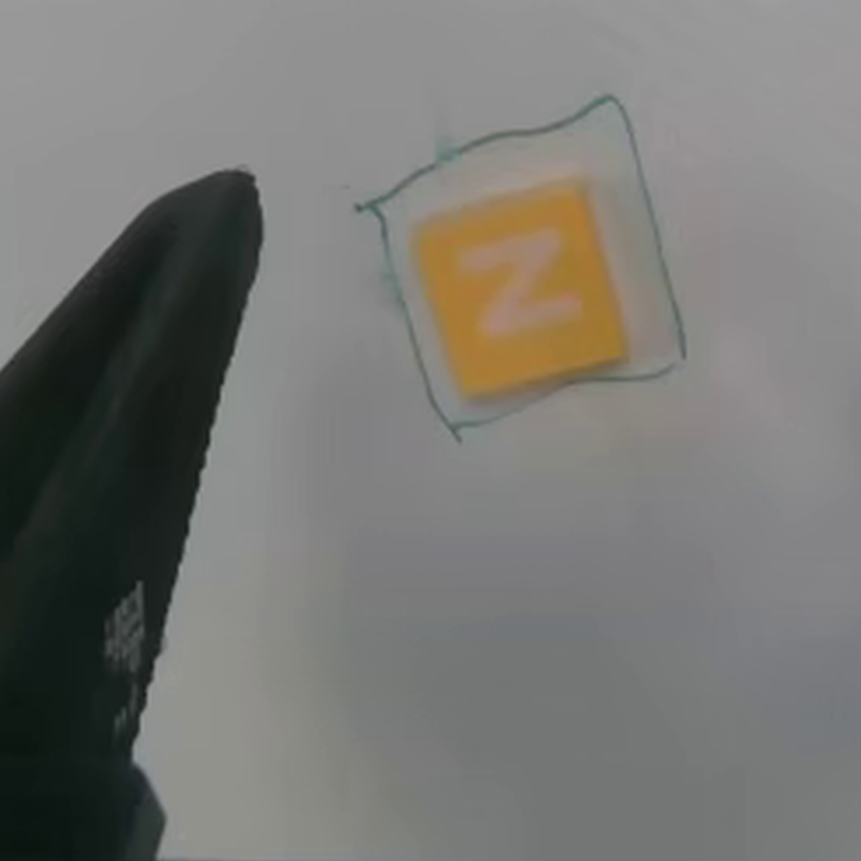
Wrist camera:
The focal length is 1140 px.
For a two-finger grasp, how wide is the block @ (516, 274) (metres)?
0.033 metres
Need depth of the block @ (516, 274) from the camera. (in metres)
0.197 metres
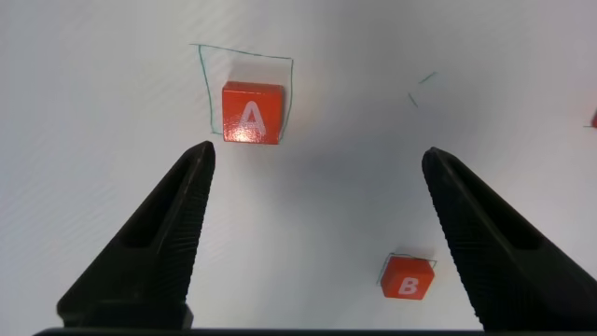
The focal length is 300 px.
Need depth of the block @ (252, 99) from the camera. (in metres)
0.151 metres
